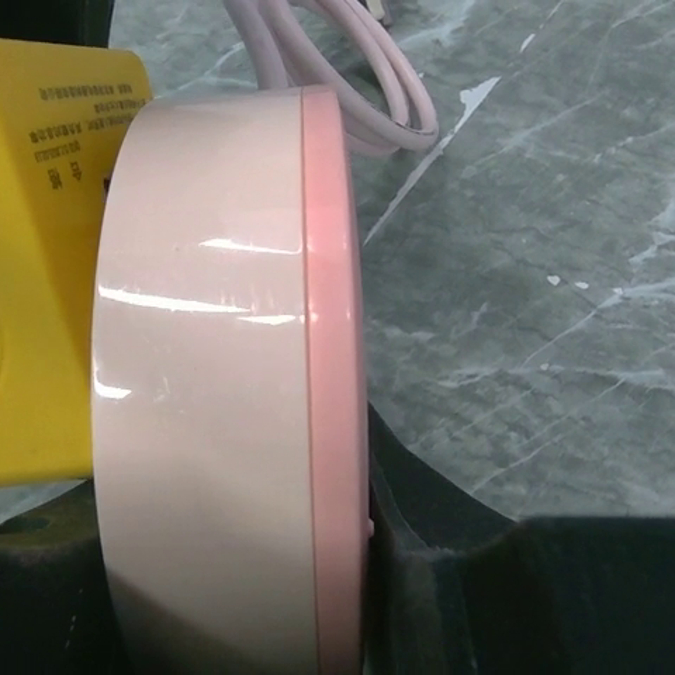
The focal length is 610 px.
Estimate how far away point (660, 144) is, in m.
0.252
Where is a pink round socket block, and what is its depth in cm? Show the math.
Pixel: (231, 471)
Opposite edges: (93, 387), (362, 379)
Span in pixels = √((362 - 93)² + (387 - 379)²) = 269 px
Actual span ≈ 2.9 cm
Depth = focal length · actual span / span in pixels = 610 · 2.9 / 269 = 6.6 cm
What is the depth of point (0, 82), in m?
0.072
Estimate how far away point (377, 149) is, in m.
0.246
